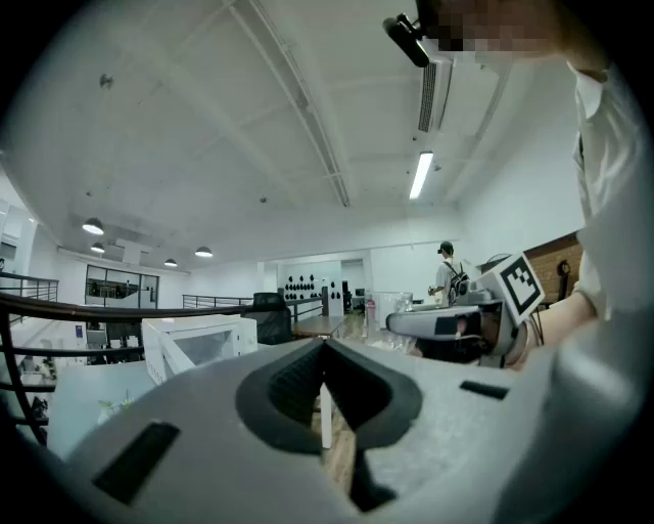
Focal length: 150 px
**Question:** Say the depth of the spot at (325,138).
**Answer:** roughly 76.7 in

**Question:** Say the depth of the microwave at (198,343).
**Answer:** roughly 23.2 in

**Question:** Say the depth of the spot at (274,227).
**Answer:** roughly 165.2 in

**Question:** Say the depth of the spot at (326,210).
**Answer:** roughly 155.2 in

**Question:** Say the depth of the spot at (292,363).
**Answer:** roughly 2.8 in

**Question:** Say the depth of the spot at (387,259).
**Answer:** roughly 139.1 in

